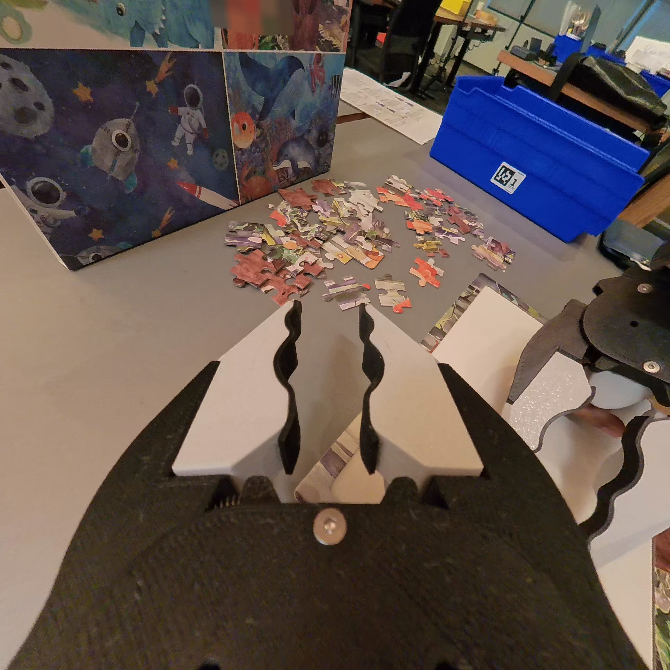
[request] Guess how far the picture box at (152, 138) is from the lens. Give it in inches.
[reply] 7.5 in.
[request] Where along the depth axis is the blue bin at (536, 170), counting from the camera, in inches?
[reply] 15.8 in.
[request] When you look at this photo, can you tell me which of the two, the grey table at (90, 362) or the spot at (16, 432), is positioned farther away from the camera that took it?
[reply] The grey table at (90, 362).
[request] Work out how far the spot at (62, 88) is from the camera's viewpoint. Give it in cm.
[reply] 14.6 cm.
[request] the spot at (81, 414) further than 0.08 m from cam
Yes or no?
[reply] Yes.
